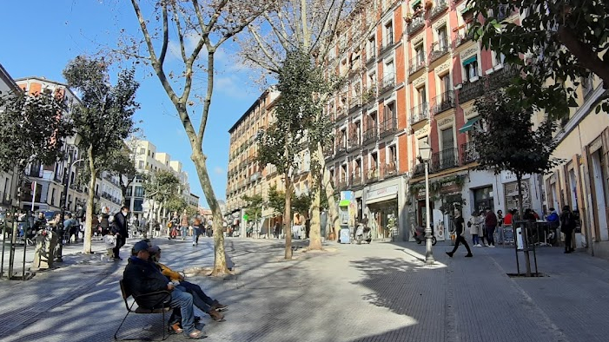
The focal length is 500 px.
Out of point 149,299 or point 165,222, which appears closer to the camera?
point 149,299

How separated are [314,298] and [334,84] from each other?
12121 mm

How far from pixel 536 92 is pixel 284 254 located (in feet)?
43.9

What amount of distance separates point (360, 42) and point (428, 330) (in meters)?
19.1

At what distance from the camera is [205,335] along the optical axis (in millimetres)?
5783

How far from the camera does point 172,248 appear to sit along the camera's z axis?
21.3m

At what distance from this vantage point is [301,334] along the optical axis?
582 cm

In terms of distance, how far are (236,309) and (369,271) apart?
5052 millimetres

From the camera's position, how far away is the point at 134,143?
4014 cm

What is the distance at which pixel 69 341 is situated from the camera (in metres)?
5.38

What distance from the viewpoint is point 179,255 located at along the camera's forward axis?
17.0m

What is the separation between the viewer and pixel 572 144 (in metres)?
16.6

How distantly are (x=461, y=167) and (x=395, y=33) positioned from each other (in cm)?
1211

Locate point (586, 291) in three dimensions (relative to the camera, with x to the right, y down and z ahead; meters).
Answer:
(4.48, 1.90, 7.86)

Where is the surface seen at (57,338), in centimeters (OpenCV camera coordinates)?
(-262, 178, 546)

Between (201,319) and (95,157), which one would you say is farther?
(95,157)

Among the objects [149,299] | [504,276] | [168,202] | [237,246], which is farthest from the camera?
[168,202]

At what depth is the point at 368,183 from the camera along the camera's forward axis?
1426 inches

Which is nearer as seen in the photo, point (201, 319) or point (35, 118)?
point (201, 319)

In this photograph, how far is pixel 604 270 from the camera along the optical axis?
1032 cm

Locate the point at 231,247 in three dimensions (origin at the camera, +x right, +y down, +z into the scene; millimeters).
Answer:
(-3251, 3416, 22561)

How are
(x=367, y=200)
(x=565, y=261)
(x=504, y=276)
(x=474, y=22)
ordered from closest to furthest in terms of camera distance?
(x=474, y=22)
(x=504, y=276)
(x=565, y=261)
(x=367, y=200)

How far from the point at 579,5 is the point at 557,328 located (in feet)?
12.2
